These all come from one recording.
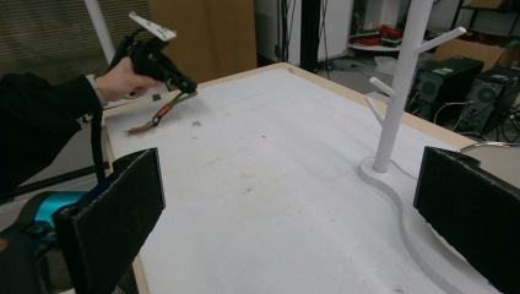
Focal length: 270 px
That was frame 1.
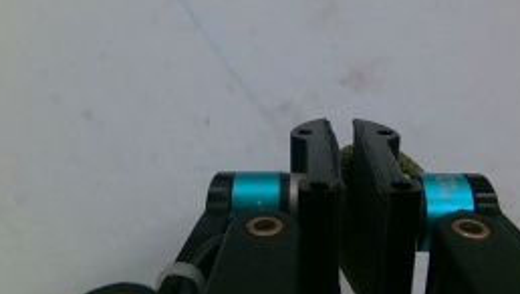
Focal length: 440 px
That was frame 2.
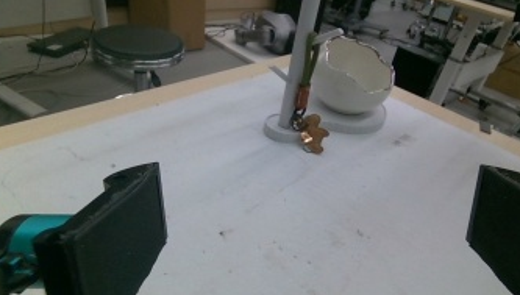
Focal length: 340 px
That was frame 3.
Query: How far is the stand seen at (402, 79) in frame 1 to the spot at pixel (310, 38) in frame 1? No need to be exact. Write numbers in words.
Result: One hundred twenty-seven centimetres.
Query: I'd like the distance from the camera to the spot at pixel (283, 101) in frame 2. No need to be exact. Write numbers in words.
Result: Eighteen centimetres.
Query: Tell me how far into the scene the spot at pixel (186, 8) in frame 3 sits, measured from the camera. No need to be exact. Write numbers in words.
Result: Two hundred thirty centimetres.
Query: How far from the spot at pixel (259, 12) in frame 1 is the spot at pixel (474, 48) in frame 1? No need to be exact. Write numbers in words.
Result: One hundred eighty-five centimetres.
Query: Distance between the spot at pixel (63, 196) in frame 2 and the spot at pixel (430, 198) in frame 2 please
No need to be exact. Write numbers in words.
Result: Fourteen centimetres.
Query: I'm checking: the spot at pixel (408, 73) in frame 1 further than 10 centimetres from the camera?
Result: Yes.
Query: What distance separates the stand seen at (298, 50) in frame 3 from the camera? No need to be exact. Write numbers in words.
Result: Forty-three centimetres.
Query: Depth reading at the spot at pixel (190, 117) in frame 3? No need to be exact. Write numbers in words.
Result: Fifty centimetres.
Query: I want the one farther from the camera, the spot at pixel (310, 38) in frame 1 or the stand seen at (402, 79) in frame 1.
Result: The spot at pixel (310, 38) in frame 1.
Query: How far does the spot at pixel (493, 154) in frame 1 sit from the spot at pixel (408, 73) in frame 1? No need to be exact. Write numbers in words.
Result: Twelve centimetres.
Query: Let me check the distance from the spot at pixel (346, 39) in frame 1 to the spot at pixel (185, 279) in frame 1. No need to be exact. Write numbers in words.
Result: Two hundred seventy-one centimetres.
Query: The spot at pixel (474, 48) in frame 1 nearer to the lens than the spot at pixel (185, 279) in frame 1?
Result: No.
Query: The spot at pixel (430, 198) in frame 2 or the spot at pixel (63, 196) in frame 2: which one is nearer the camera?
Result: The spot at pixel (430, 198) in frame 2.
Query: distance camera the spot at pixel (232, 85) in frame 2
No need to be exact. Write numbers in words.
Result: Nineteen centimetres.
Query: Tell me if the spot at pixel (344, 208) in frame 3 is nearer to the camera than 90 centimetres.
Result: Yes.
